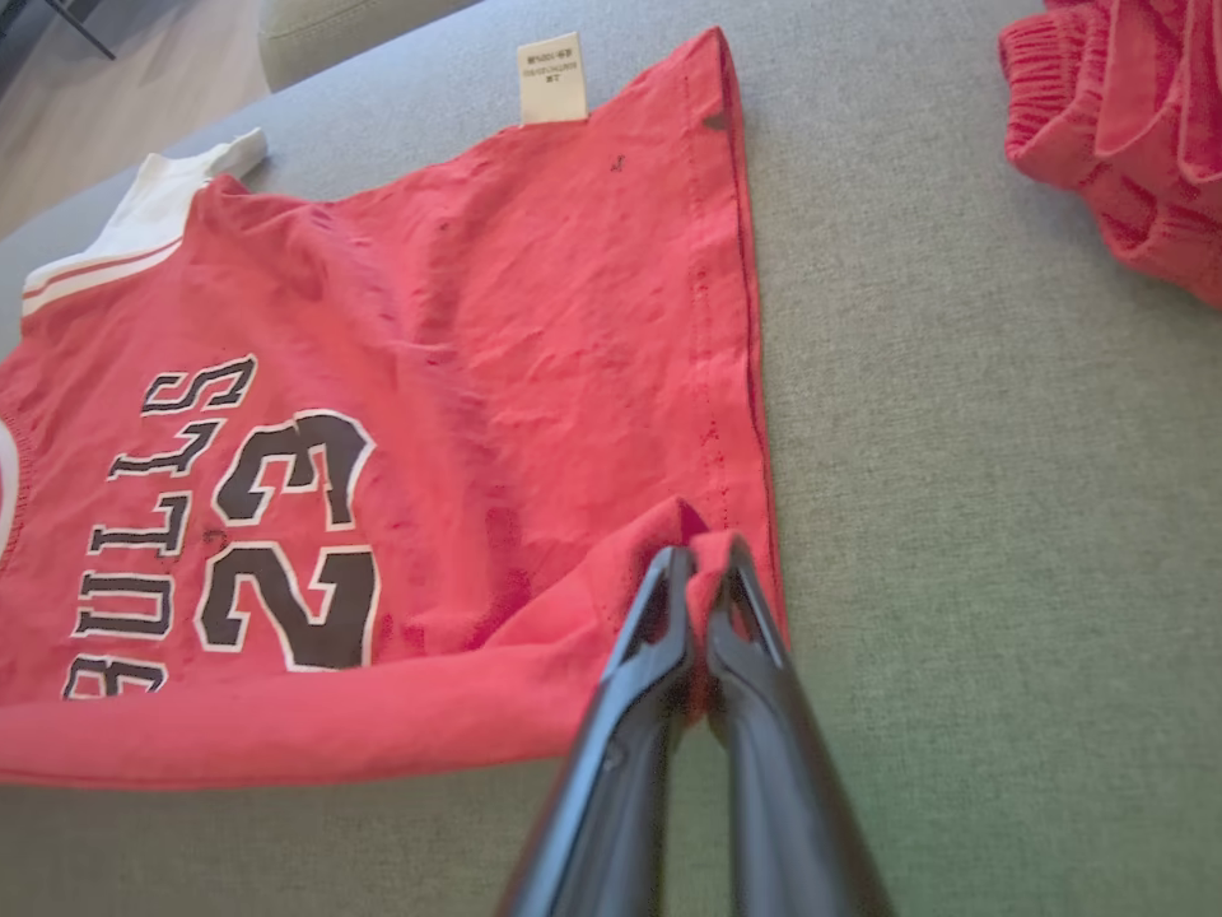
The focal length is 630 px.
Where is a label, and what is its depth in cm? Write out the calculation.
Pixel: (550, 78)
Opposite edges: (520, 83), (583, 75)
Size in pixels = sqrt((583 - 520)^2 + (83 - 75)^2) = 64 px
Real size ≈ 2.5 cm
Distance from the camera = focal length * real size / size in pixels = 630 * 2.5 / 64 = 24.6 cm
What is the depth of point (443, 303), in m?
0.230
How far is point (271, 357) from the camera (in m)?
0.242
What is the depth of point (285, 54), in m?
0.520
